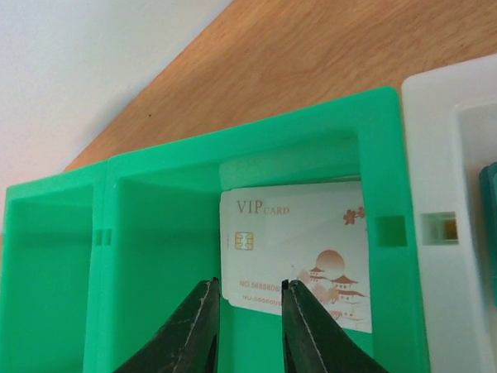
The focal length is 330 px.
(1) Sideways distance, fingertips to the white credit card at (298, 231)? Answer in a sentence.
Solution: Seen from the wrist camera, the white credit card at (298, 231) is offset from the fingertips by 2.2 centimetres right.
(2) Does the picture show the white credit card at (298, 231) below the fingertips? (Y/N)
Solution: N.
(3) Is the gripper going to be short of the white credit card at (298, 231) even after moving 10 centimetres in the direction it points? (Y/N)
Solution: N
